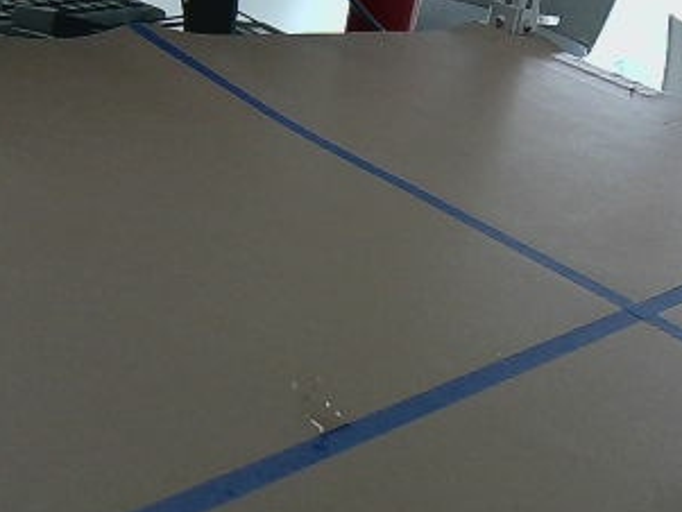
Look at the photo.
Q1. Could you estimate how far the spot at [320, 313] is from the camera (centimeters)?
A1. 40.5 centimeters

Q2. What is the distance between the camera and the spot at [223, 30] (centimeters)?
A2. 82.9 centimeters

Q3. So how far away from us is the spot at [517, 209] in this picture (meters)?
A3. 0.547 meters

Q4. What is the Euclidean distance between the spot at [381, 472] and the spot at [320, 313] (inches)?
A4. 3.9 inches

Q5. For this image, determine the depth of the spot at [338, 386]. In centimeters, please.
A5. 36.0 centimeters

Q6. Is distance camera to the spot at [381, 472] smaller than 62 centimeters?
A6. yes

